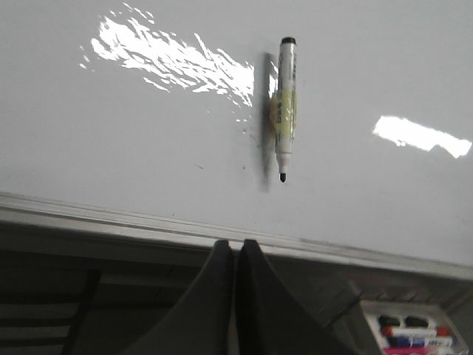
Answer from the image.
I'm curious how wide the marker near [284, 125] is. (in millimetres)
17 millimetres
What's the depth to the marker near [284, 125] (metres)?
0.314 metres
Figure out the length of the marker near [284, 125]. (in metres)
0.128 metres
